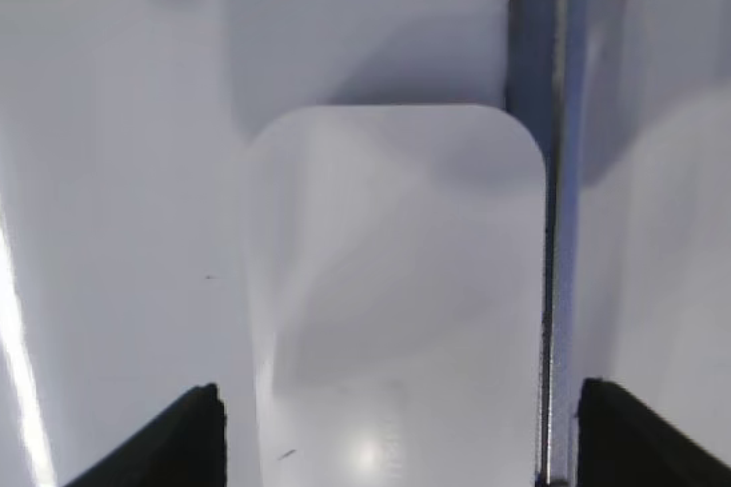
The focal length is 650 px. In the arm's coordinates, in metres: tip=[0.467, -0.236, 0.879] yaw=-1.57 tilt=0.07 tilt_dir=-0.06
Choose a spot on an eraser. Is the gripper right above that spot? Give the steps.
Eraser: pixel (395, 352)
Going straight down, the gripper lands at: (395, 361)
Gap right in the picture ≈ 0.000 m
Gap up in the picture ≈ 0.002 m
Picture right, in the arm's axes = (cos(yaw), sin(yaw)) = (cos(-1.57), sin(-1.57)) = (0.001, -1.000)
Picture up, in the arm's axes = (-sin(yaw), cos(yaw)) = (1.000, 0.001)
Move = gap right * picture right + gap up * picture up = 0.000 * (0.001, -1.000) + 0.002 * (1.000, 0.001) = (0.002, 0.000) m
Target = tip + move = (0.467, -0.236) + (0.002, 0.000) = (0.469, -0.236) m
Distance to move = sqrt(0.002^2 + 0.000^2) = 0.002 m
Lined up (within 0.02 m)? 0.002 < 0.02, so yes
